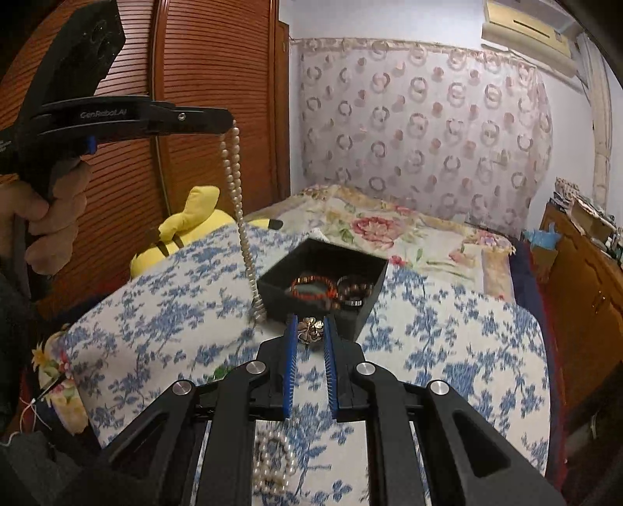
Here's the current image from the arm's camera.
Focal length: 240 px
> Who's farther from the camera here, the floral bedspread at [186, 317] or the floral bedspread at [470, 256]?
The floral bedspread at [470, 256].
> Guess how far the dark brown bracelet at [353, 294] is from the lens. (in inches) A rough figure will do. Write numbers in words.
Thirteen inches.
